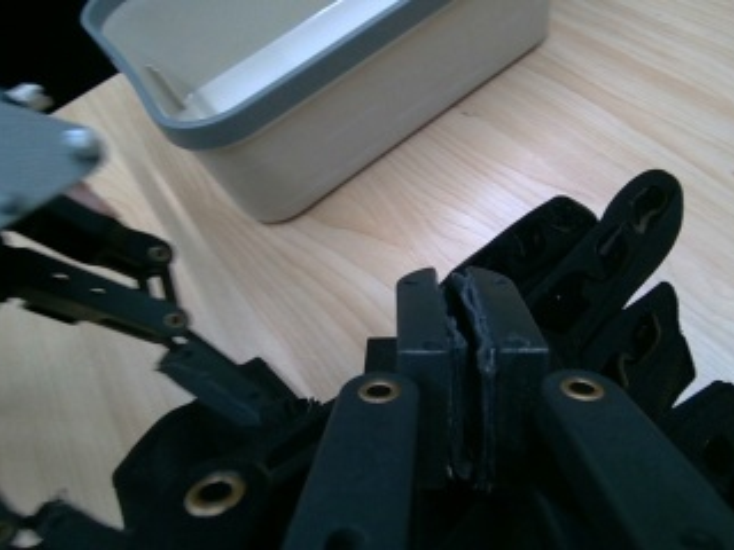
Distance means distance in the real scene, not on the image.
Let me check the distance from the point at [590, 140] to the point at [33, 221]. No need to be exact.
about 0.27 metres
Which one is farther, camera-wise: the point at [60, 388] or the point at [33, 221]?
the point at [60, 388]
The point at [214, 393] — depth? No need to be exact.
about 0.17 metres
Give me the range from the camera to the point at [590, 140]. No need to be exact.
about 0.28 metres
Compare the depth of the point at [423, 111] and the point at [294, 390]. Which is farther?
the point at [423, 111]
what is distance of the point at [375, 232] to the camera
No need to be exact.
about 0.29 metres
